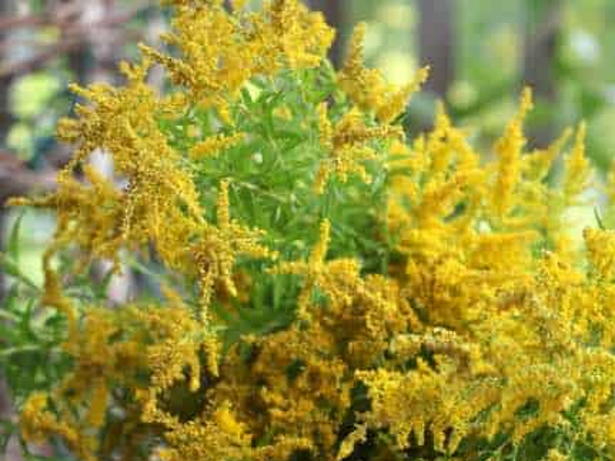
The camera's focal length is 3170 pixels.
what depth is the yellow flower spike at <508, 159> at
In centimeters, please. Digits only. 209.0
